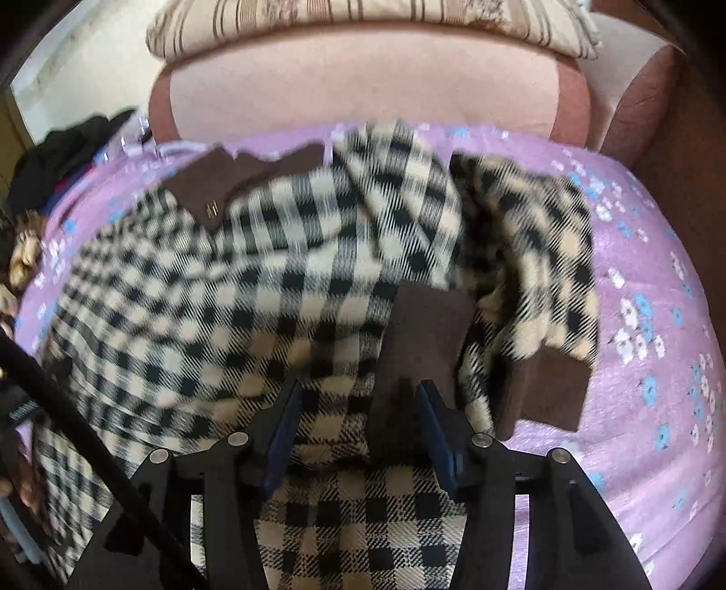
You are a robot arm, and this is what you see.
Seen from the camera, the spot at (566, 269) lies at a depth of 4.7 inches.
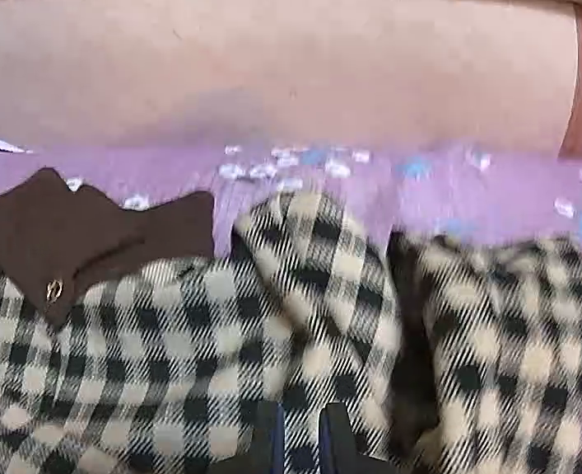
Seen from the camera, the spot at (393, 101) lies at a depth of 18.3 inches.
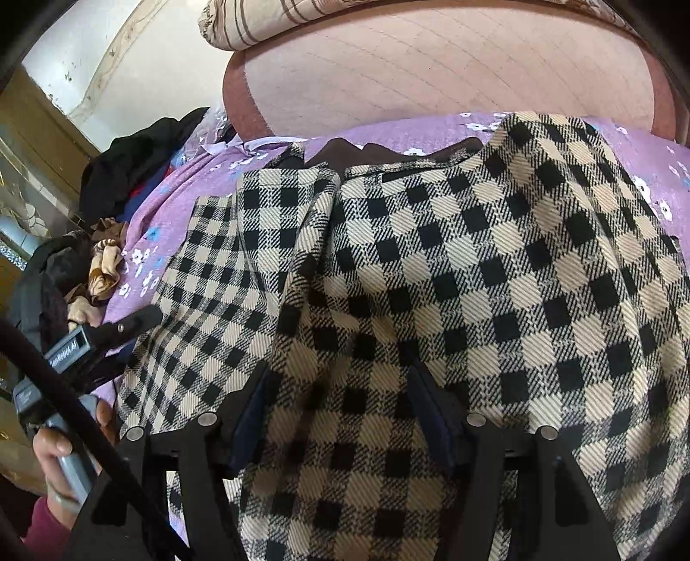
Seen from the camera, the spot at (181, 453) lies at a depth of 2.1 inches.
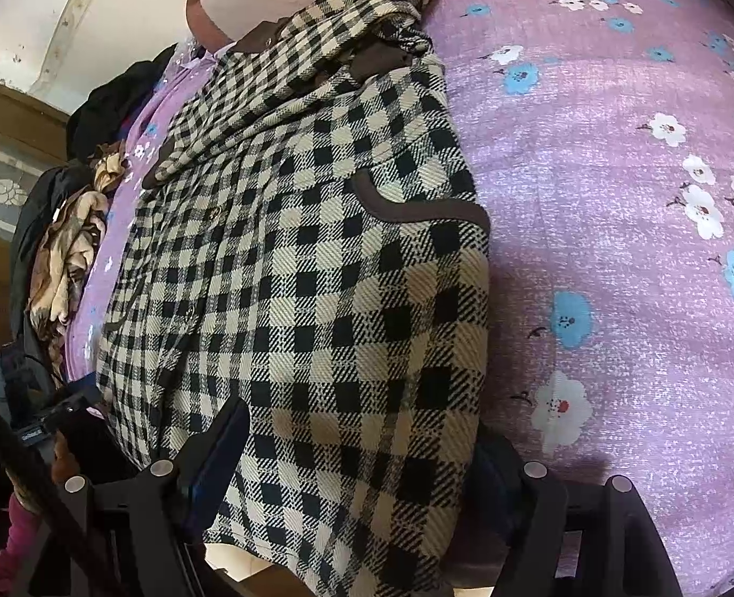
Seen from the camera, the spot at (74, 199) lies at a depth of 18.2 inches.
